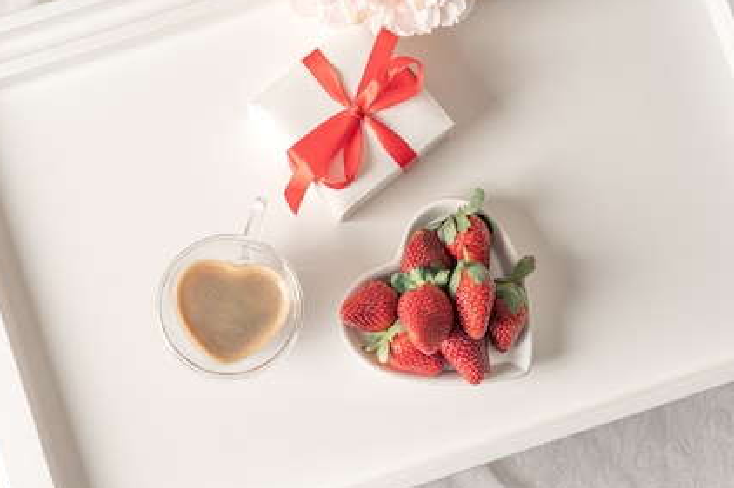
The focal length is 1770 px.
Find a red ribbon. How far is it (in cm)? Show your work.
Location: (352, 118)
Opposite edges: (291, 207), (397, 39)
Apparent span = √((397 - 291)² + (207 - 39)²) = 199 px
True span ≈ 12.7 cm
Distance from the camera = focal length · true span / apparent span = 1770 · 12.7 / 199 = 113.0 cm
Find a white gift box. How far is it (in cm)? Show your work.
Location: (319, 106)
Opposite edges: (270, 85), (423, 153)
Apparent span = √((423 - 270)² + (153 - 85)²) = 167 px
True span ≈ 10.8 cm
Distance from the camera = focal length · true span / apparent span = 1770 · 10.8 / 167 = 114.5 cm
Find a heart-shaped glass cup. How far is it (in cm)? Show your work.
Location: (230, 304)
Opposite edges: (199, 370), (261, 207)
Apparent span = √((261 - 199)² + (370 - 207)²) = 174 px
True span ≈ 11.1 cm
Distance from the camera = focal length · true span / apparent span = 1770 · 11.1 / 174 = 112.9 cm
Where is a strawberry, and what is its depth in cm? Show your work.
Location: (510, 306)
Opposite edges: (500, 351), (522, 257)
Apparent span = √((522 - 500)² + (351 - 257)²) = 97 px
True span ≈ 6.0 cm
Distance from the camera = focal length · true span / apparent span = 1770 · 6.0 / 97 = 109.5 cm
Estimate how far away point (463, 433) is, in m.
1.139
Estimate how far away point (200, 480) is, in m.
1.130
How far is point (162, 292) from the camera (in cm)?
112.8
